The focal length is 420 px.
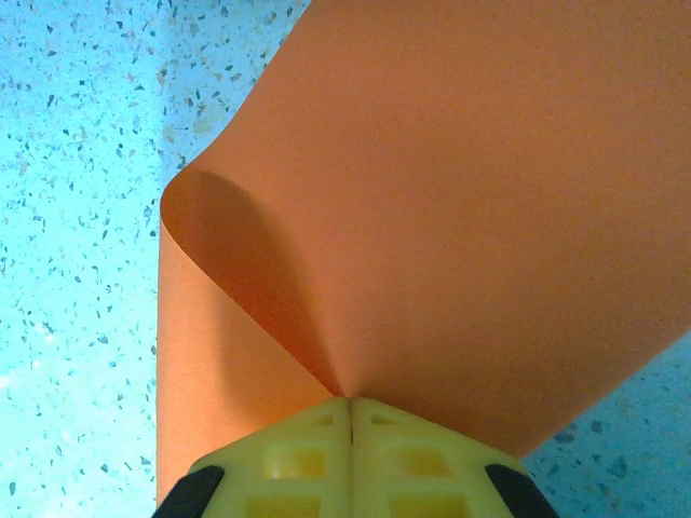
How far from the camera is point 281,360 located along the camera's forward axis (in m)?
0.10

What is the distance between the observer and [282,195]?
0.10m

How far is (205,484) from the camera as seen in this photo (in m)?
0.06

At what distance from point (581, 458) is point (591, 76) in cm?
6.9

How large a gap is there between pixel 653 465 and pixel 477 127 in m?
0.07

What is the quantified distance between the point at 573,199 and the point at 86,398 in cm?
14.3

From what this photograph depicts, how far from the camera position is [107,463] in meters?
0.13

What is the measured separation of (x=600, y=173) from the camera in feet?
0.24

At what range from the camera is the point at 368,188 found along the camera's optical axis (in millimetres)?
91

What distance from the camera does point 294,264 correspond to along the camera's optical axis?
9.8cm

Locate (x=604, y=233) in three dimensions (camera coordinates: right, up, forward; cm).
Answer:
(4.5, 0.5, 7.4)

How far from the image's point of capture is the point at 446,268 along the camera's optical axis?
0.278ft

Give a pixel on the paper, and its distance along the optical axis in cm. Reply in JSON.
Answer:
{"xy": [464, 205], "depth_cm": 8.3}

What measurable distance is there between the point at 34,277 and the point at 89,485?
0.07 m

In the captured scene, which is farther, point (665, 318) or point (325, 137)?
point (325, 137)

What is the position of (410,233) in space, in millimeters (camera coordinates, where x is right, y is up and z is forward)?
(13, 6, 87)
